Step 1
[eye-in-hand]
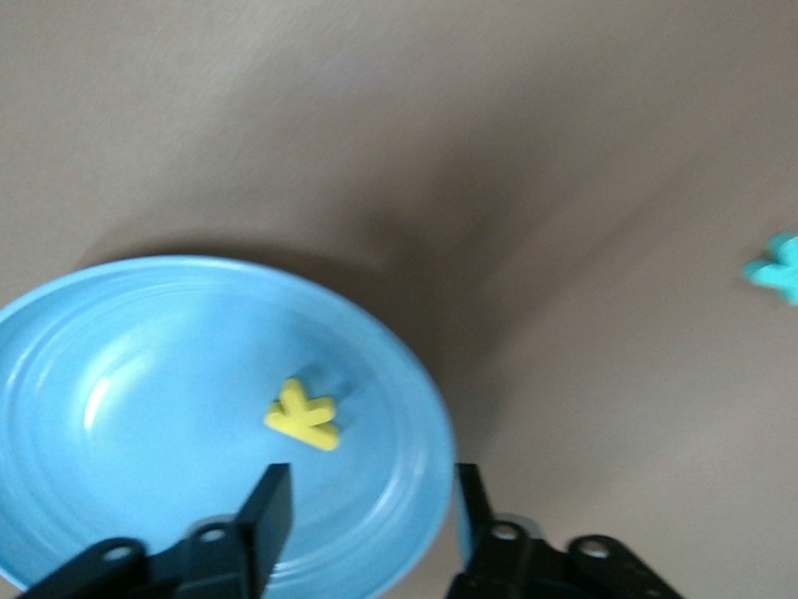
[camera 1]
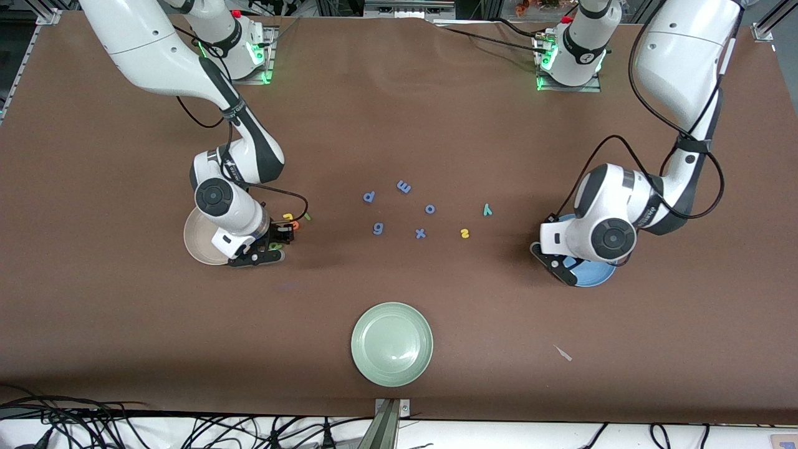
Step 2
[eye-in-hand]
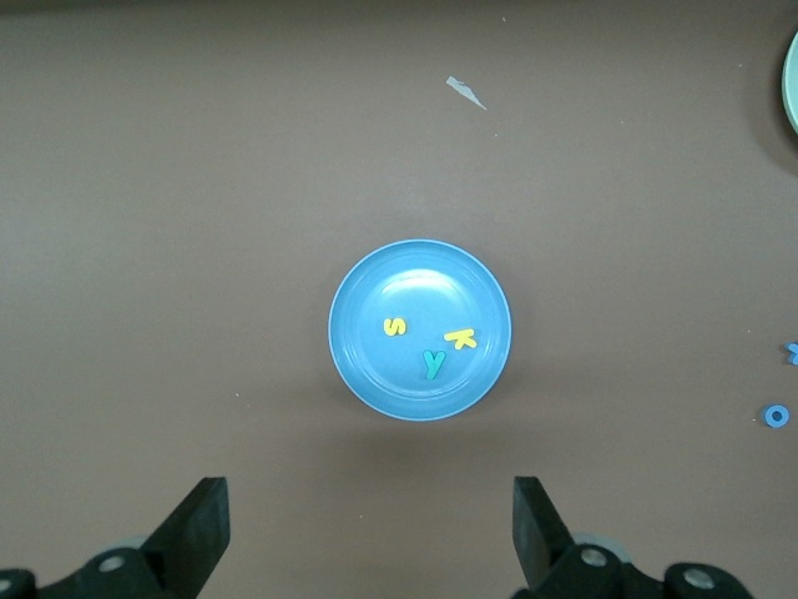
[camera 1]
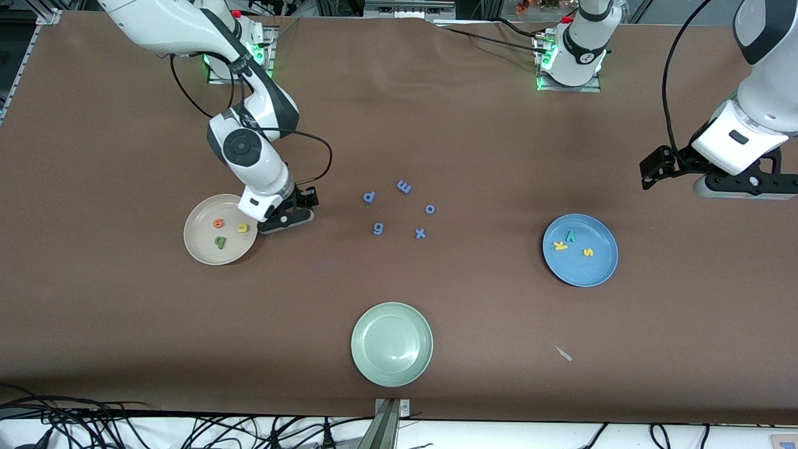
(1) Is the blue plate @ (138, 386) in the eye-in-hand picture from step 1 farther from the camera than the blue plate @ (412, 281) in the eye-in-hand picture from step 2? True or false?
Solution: false
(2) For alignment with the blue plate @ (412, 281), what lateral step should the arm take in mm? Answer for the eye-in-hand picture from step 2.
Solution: 20 mm right
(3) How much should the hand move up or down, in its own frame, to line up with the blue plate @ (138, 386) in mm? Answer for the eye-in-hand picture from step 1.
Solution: 25 mm up
